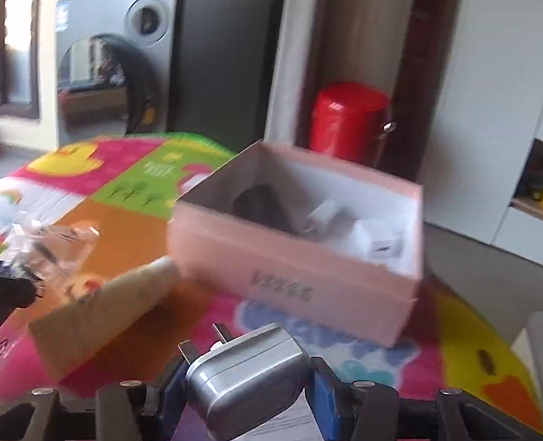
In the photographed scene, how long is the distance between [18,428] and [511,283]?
5.775ft

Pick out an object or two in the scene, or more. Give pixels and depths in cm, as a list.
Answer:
- box [295,279]: 29.4 cm
- cardboard cone [112,311]: 24.9 cm
- silver plug adapter [246,381]: 11.0 cm
- white leaflet [284,440]: 18.9 cm
- mat [112,225]: 38.7 cm

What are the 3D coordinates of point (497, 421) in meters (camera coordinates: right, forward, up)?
(0.051, 0.070, -0.042)

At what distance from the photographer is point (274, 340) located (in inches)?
4.97

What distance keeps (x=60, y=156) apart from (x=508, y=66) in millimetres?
1599

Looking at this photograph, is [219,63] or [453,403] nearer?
[453,403]

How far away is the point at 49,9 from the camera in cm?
137.9

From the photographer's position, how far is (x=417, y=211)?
0.383 m

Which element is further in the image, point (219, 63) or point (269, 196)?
point (219, 63)

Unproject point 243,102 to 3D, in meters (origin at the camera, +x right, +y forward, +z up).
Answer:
(-0.093, 1.326, 0.403)

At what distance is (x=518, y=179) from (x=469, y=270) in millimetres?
471

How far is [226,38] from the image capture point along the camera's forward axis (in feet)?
4.060

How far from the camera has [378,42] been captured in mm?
1376

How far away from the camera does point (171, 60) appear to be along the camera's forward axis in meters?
1.311

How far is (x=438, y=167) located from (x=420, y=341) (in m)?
1.490

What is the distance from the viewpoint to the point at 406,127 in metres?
1.758

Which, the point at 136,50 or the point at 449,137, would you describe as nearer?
the point at 136,50

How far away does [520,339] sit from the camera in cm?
56.3
